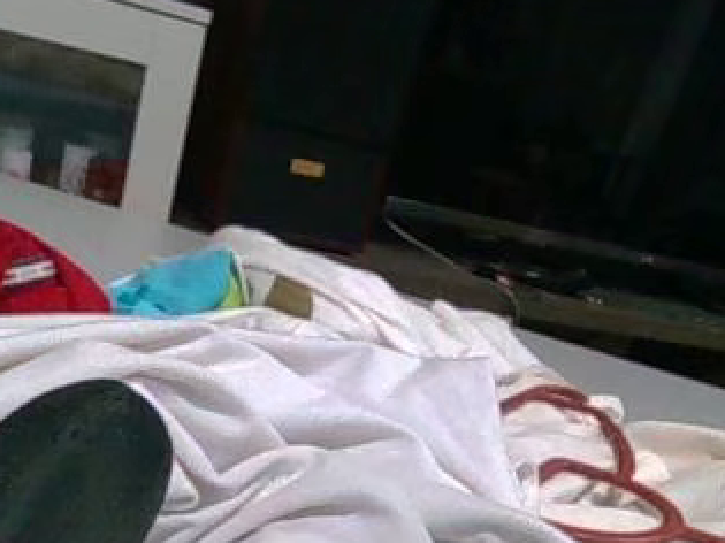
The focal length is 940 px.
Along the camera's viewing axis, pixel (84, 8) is 1192 millimetres out.
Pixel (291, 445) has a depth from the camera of 266 millimetres.
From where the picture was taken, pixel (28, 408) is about 88 millimetres away.
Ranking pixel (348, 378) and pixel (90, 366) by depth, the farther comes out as pixel (348, 378).
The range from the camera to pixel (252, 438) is 259 millimetres.
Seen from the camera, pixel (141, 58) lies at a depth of 1236 millimetres.
